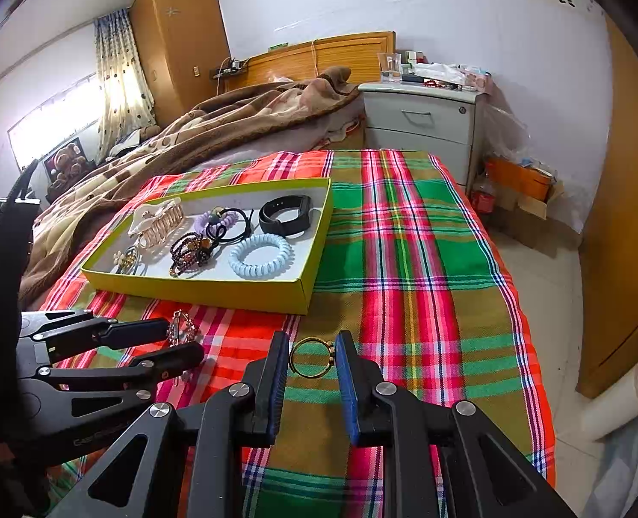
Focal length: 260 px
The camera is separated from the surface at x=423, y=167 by 339 mm.
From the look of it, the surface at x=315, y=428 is 122 mm from the camera.
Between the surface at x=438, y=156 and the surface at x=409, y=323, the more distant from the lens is the surface at x=438, y=156.
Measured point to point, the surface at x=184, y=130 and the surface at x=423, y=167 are 1085 mm apart.
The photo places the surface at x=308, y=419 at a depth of 127 mm.
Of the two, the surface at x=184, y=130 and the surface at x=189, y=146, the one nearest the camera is the surface at x=189, y=146.
